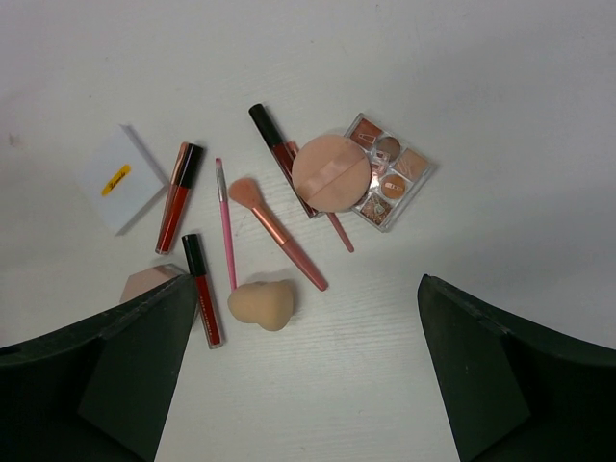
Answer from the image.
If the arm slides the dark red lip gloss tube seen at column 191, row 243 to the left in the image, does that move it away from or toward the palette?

away from

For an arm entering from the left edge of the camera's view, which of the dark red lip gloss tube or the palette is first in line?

the dark red lip gloss tube

